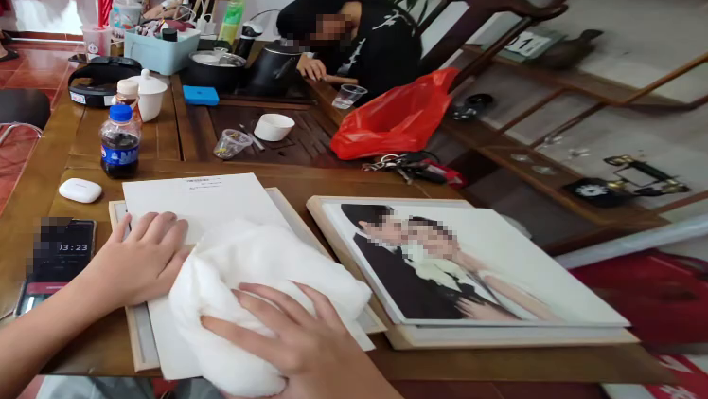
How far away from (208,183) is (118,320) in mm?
265

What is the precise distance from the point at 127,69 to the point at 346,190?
0.658m

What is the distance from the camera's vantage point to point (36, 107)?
89.6 centimetres

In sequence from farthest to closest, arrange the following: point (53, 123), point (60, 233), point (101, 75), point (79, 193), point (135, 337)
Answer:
1. point (101, 75)
2. point (53, 123)
3. point (79, 193)
4. point (60, 233)
5. point (135, 337)

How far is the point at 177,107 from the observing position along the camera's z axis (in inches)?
25.74

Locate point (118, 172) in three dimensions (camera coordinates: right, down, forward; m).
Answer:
(-0.316, -0.058, 0.389)

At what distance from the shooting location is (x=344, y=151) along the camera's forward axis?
81.7 cm

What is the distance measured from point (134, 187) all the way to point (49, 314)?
23.7 cm

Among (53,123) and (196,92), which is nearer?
(53,123)

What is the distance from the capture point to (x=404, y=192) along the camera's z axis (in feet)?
2.410

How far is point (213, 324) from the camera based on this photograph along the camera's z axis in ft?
0.816

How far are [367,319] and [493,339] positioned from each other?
14.2 centimetres

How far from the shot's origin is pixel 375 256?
471mm

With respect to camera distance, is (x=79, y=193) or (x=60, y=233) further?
(x=79, y=193)

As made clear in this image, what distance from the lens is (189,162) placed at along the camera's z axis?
1.715 feet

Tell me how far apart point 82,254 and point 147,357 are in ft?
0.541

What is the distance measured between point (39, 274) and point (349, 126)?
2.364ft

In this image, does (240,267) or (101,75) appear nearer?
(240,267)

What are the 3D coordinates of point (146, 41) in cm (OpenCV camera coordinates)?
(-47.0, -58.8, 70.2)

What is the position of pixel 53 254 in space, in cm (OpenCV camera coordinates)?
(-31.0, 9.4, 25.3)

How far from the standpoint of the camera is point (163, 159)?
0.489 meters

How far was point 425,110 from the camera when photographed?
0.793 meters

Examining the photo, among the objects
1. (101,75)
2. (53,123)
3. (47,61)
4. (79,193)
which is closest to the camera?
(79,193)
